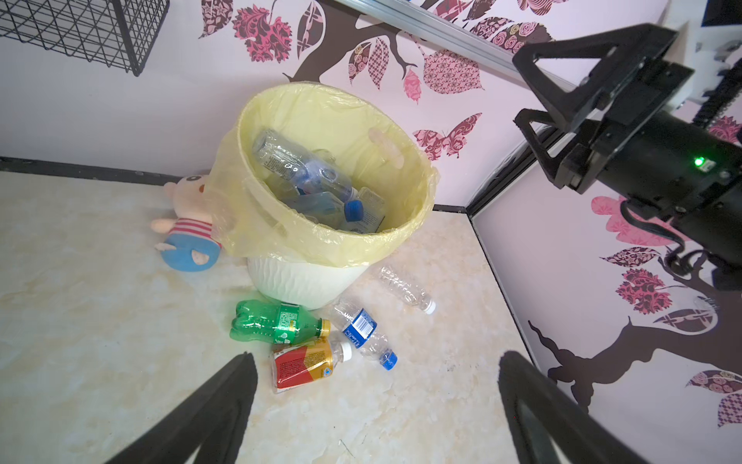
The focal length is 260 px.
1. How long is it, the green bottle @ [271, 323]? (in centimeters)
15.7
